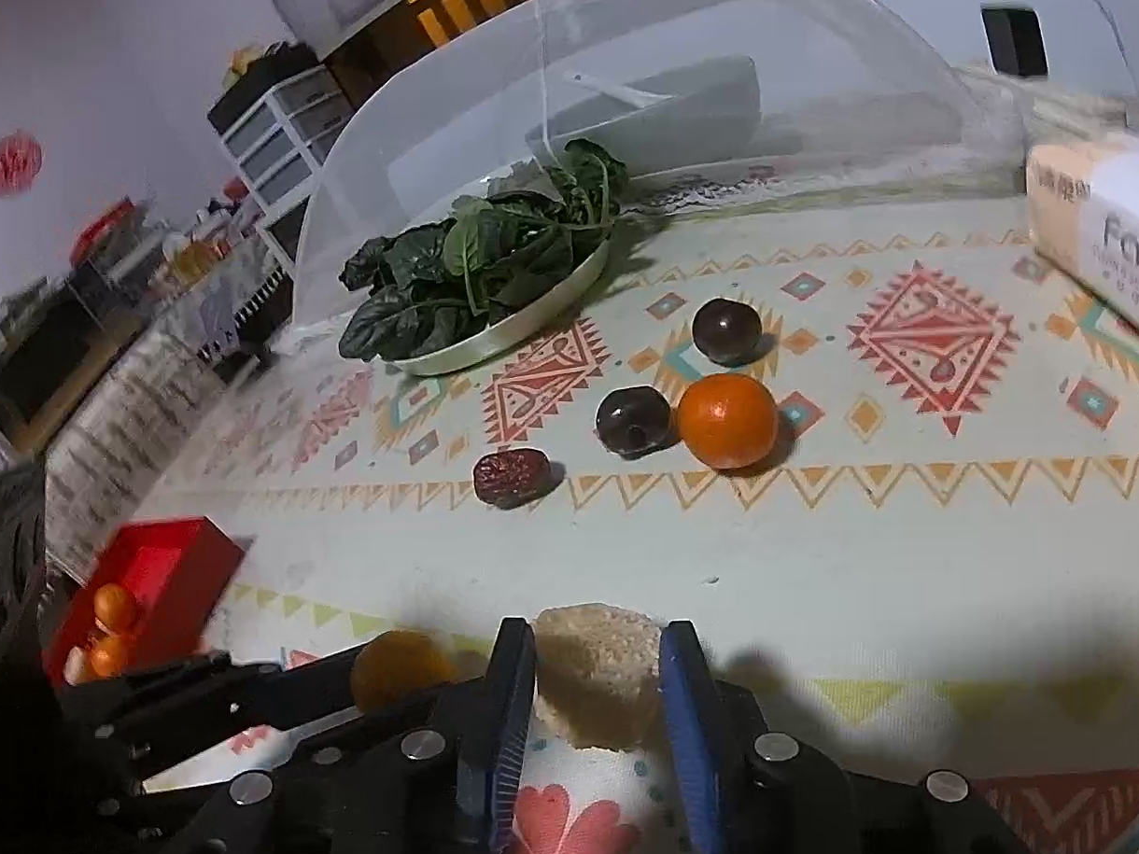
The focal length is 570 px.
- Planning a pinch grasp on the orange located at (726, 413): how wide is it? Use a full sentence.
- Measured across, the orange located at (726, 413) comes to 32 millimeters.
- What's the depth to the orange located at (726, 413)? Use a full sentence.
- The distance between the lens and the orange located at (726, 413) is 171 millimeters.
